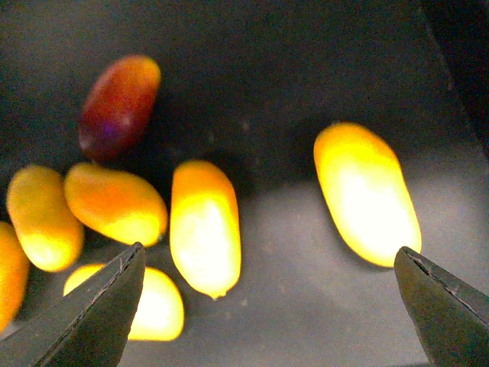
gripper lateral delta to the reddish mango at x=118, y=95 (cm):
left by 13.3
